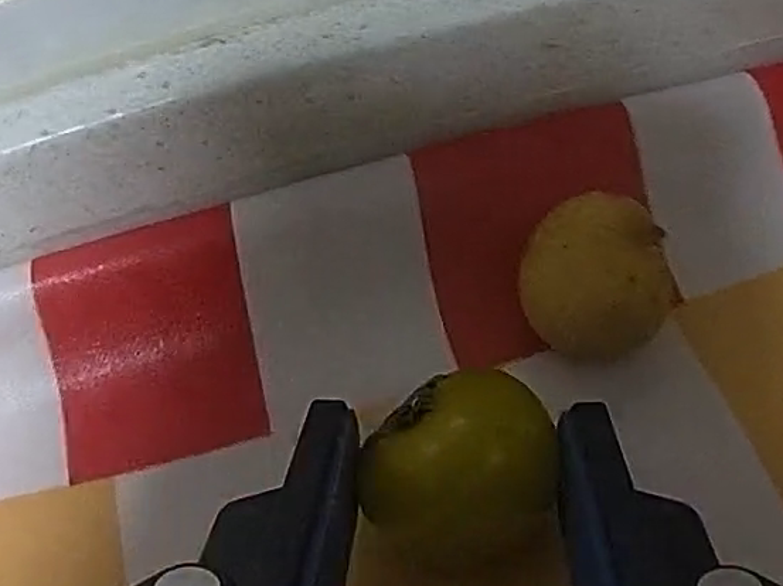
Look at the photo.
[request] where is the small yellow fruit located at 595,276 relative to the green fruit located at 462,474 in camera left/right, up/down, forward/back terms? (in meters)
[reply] right 0.021 m / up 0.024 m / forward 0.026 m
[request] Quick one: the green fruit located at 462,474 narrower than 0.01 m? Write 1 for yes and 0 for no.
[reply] 0
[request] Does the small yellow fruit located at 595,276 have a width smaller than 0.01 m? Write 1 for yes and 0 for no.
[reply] 0
